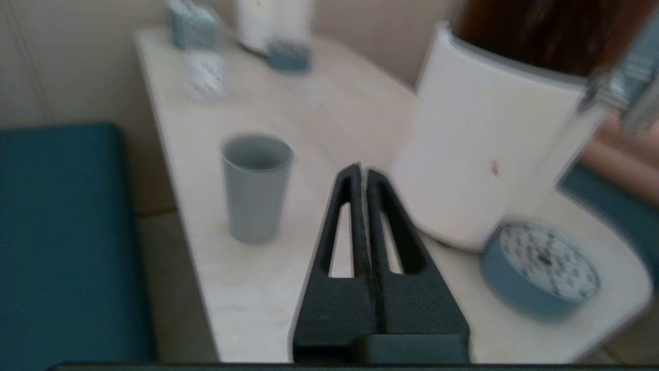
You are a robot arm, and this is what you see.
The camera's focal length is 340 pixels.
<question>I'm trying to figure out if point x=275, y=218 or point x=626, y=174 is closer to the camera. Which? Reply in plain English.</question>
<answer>Looks like point x=275, y=218.</answer>
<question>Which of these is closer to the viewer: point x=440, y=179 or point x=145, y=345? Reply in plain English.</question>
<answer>That would be point x=440, y=179.</answer>
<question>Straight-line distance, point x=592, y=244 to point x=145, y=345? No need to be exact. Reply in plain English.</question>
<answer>~30 inches</answer>
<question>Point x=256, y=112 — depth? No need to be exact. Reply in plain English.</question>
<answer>27 inches or so.</answer>
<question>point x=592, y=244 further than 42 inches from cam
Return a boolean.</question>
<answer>false</answer>
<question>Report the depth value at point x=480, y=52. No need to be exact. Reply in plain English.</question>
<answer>I'd estimate 14 inches.</answer>
